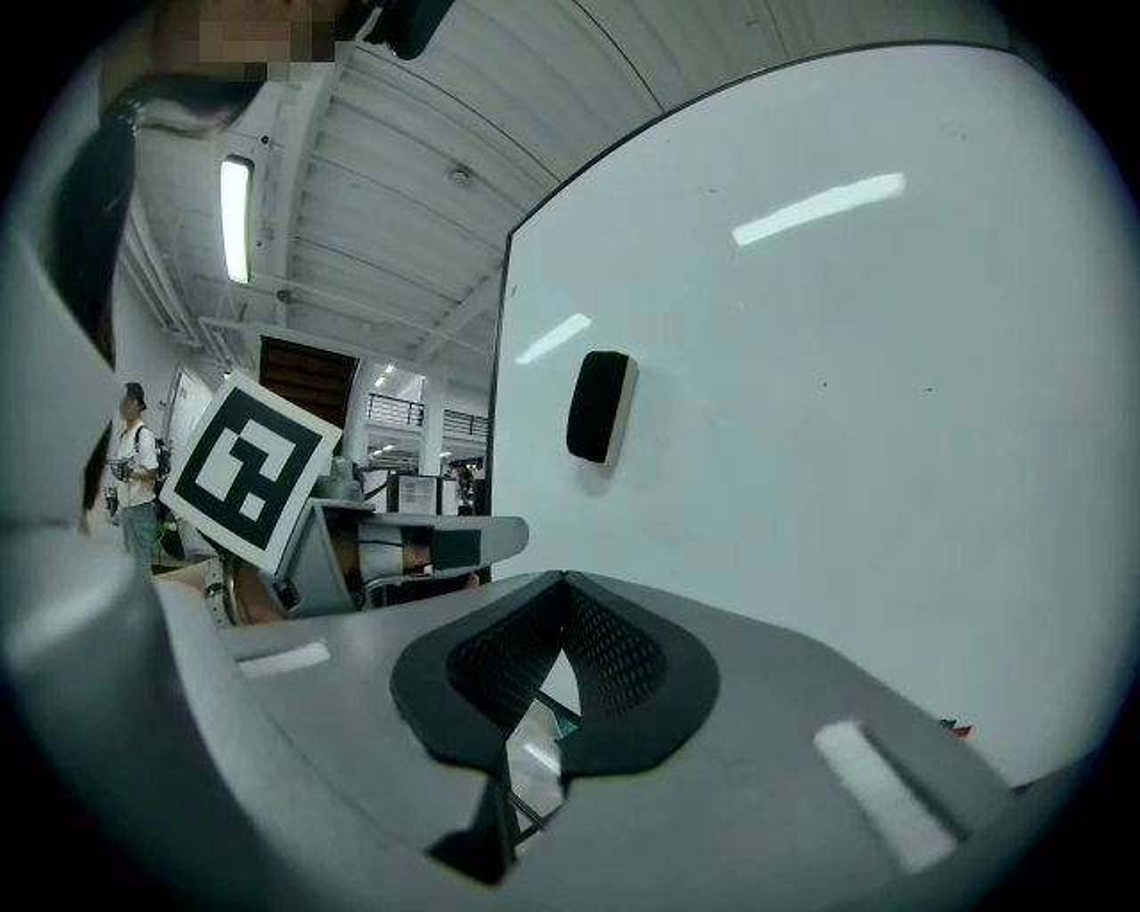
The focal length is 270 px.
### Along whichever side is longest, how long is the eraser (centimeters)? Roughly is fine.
I'd say 10cm.

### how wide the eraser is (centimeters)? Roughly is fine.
Maybe 6cm.

